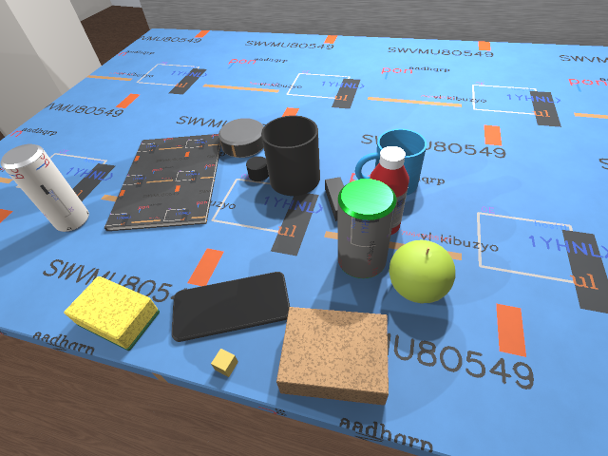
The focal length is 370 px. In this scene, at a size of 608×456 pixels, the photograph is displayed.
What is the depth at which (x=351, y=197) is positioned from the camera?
1.355 ft

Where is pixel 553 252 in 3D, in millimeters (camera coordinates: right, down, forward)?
(335, 33, 491)

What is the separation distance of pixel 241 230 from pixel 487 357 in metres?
0.362

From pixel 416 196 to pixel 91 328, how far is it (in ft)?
1.589

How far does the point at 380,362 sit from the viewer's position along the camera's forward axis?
372 millimetres

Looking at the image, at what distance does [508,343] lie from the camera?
41.4 centimetres

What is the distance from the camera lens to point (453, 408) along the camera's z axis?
1.226 feet

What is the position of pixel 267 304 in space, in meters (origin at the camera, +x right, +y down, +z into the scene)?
(-0.046, 0.096, 0.459)

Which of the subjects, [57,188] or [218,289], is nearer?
[218,289]

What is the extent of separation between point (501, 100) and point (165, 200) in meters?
0.681

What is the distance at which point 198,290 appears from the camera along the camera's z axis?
0.480 m

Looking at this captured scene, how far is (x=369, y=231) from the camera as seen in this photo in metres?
0.408

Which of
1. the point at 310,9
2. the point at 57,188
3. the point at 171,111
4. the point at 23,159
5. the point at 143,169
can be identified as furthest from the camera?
the point at 310,9

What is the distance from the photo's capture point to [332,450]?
40.49 inches

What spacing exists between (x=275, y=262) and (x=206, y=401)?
2.757ft

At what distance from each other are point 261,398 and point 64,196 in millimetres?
413

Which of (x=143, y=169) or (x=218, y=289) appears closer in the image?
(x=218, y=289)

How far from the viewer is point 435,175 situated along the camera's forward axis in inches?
23.97

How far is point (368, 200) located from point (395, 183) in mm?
73

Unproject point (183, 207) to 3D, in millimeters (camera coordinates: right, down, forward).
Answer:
(-192, -33, 584)

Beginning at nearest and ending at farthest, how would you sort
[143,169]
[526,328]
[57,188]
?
1. [526,328]
2. [57,188]
3. [143,169]

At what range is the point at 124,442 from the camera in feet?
3.539

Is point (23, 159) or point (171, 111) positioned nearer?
point (23, 159)
